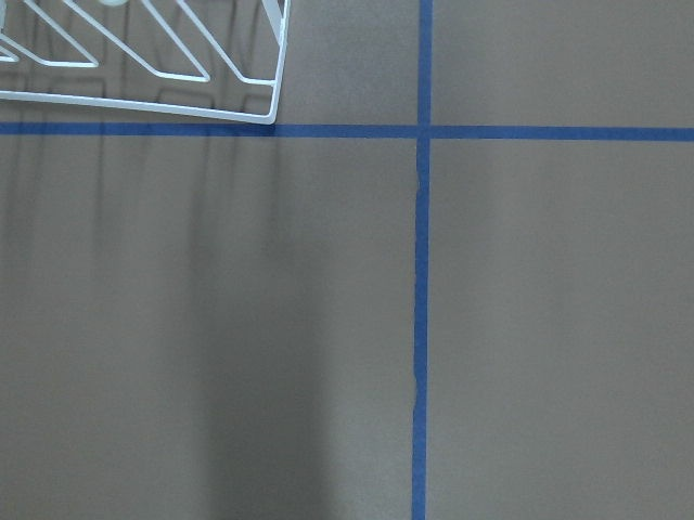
| the surface at <427, 433> range from camera | 361 mm |
| measured depth of the surface at <387, 237> | 371 mm |
| depth at the surface at <635, 329> | 360 mm |
| range to the surface at <589, 280> | 363 mm |
| measured distance the surface at <244, 187> to the surface at <589, 280> | 262 mm |
